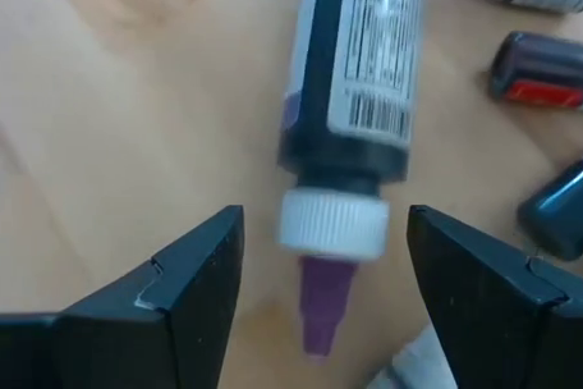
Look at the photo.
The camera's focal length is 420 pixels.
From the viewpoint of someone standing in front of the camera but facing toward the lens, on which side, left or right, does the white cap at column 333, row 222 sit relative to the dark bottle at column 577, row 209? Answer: right
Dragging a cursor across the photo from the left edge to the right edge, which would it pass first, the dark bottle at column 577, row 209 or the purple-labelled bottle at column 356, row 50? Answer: the purple-labelled bottle
